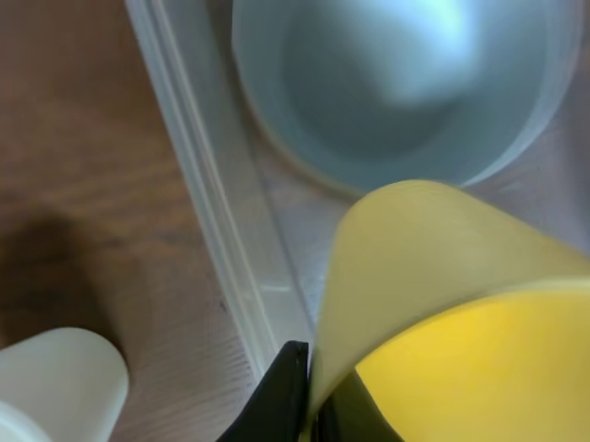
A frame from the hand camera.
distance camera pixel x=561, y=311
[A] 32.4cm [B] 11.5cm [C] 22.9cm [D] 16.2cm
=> B
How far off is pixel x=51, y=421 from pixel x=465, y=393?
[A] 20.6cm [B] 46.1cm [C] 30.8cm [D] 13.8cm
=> D
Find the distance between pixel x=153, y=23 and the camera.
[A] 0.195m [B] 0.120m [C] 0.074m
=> A
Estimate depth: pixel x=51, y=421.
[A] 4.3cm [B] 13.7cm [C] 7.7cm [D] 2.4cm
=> B
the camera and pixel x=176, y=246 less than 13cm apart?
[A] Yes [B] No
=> B
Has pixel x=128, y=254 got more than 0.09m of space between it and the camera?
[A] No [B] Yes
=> B
